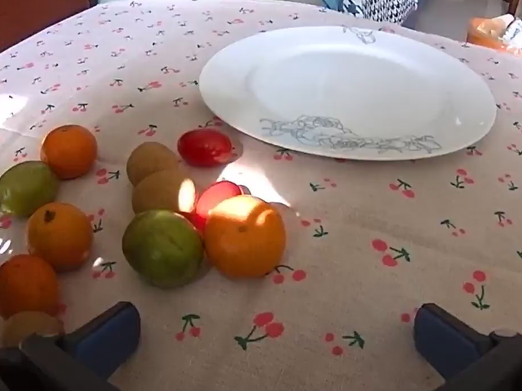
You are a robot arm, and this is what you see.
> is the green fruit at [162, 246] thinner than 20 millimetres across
no
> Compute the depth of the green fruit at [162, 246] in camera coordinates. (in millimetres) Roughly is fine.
I'd estimate 153 millimetres.
